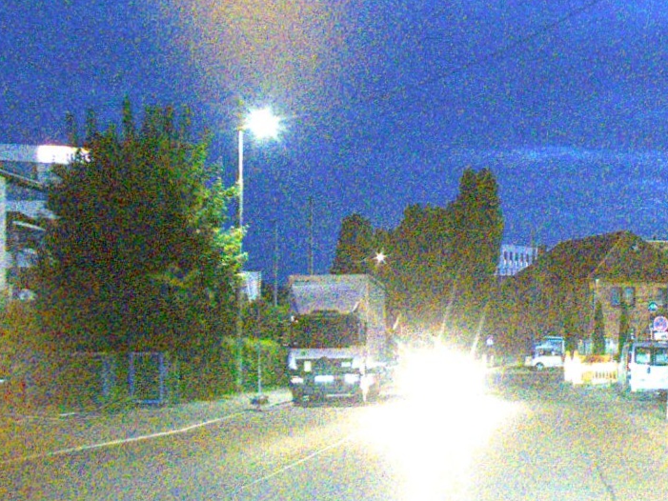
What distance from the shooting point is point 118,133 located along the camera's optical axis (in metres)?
54.0

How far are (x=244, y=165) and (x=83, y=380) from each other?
11.6 meters

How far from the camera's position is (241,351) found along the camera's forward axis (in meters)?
56.2

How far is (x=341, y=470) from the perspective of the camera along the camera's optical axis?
19.8m

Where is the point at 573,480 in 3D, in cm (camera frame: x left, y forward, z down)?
(-282, 1804, 260)

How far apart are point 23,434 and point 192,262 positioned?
71.0 feet

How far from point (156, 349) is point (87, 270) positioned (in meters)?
4.89

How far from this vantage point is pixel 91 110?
52896mm

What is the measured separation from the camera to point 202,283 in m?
51.0

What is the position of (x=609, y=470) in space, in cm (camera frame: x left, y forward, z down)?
(-357, 1975, 273)

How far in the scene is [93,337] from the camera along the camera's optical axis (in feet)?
156

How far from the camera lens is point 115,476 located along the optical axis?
20.0 meters

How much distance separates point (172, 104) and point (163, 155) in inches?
92.5

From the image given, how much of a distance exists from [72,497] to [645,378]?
36656 millimetres

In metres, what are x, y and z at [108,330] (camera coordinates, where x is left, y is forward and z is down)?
(6.71, 48.06, 2.31)

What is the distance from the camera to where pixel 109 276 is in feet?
167

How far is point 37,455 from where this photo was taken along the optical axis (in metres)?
24.8
